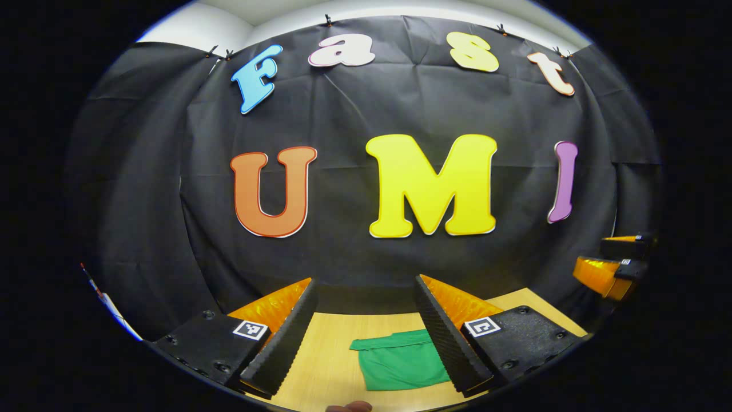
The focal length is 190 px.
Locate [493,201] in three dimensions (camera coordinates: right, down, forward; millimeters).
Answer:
(300, -19, 349)

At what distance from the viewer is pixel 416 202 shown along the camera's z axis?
0.35 metres

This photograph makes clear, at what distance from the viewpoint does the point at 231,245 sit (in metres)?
0.36

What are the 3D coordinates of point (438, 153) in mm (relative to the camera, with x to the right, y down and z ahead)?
(148, -126, 332)

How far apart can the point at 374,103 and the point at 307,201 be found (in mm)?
266

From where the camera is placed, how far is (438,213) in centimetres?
35.0

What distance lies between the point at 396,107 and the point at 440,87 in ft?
0.44

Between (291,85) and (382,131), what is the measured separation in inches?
10.23

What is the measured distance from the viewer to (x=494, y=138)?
321 millimetres

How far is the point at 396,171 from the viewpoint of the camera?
1.103 feet

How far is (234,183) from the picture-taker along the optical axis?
0.35 metres

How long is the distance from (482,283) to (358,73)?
68.0 centimetres

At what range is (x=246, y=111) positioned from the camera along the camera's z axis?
1.060 feet

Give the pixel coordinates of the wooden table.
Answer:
[326, 355]

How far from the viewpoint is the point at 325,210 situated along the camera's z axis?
1.148 feet

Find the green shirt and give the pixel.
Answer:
[400, 363]
